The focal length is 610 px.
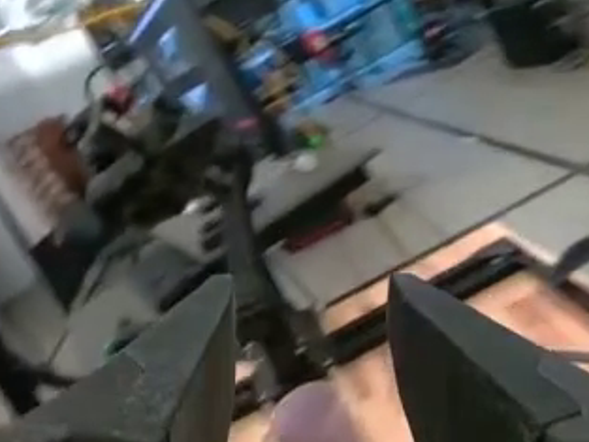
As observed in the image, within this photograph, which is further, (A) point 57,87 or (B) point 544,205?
(A) point 57,87

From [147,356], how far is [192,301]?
20 millimetres

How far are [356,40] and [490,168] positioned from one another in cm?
256.4

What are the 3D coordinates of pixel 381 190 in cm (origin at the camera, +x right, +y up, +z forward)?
(58.4, 21.2, 424.0)

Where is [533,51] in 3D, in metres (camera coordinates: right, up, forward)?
(1.895, 1.355, 4.909)

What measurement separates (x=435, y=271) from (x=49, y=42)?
5217 millimetres

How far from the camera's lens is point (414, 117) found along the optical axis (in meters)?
5.360

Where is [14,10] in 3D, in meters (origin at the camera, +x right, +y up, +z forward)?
(-2.418, 1.814, 5.025)

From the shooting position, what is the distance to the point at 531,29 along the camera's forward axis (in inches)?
189.06

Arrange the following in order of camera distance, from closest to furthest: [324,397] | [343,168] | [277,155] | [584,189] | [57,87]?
1. [324,397]
2. [343,168]
3. [277,155]
4. [584,189]
5. [57,87]

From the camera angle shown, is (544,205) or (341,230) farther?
(341,230)

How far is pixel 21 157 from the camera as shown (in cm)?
517.6

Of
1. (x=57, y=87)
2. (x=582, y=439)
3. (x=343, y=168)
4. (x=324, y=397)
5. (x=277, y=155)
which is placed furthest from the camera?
(x=57, y=87)

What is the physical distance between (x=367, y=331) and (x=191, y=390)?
2.943ft

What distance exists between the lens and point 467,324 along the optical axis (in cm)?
8.6

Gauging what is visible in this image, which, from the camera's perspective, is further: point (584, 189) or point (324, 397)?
point (584, 189)

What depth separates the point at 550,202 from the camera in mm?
2908

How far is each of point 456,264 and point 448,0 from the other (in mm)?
5204

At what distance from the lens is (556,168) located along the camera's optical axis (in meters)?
3.188

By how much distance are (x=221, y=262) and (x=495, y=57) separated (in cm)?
530.0

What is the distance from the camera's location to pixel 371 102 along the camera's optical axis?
6.030 meters

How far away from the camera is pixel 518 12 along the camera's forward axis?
4.795 meters

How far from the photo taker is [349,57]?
18.822ft
